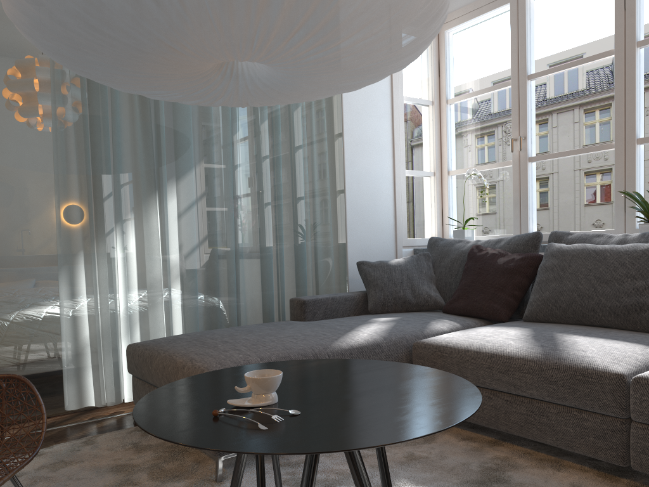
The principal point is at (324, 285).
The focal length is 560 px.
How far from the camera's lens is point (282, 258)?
349 cm

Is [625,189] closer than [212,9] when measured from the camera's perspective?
No

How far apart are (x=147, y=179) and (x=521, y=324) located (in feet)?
6.70

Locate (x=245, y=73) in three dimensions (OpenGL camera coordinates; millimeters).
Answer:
(-294, 791, -2088)

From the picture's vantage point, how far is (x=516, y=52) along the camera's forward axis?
3.71 m

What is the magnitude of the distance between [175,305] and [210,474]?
123cm

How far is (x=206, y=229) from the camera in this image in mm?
3188

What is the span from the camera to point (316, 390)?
1428 millimetres

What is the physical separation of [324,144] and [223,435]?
2.83m

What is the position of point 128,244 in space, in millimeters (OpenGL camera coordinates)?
(-1023, 216, -2932)

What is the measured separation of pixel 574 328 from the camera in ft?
8.05

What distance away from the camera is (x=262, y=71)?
206cm

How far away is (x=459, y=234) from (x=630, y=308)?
5.39 feet

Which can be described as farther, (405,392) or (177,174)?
(177,174)

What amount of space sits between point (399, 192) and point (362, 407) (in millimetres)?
2967

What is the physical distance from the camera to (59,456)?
2336mm

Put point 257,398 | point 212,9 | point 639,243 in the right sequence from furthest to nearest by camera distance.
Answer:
point 639,243, point 212,9, point 257,398

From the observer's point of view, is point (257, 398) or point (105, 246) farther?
point (105, 246)

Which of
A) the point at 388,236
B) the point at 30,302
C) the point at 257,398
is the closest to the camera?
the point at 257,398

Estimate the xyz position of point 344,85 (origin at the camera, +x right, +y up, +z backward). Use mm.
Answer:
(77, 772, -2168)

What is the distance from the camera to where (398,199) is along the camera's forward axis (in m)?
4.04

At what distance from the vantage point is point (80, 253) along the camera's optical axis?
2794 millimetres

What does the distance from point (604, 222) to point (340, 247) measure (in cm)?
6086
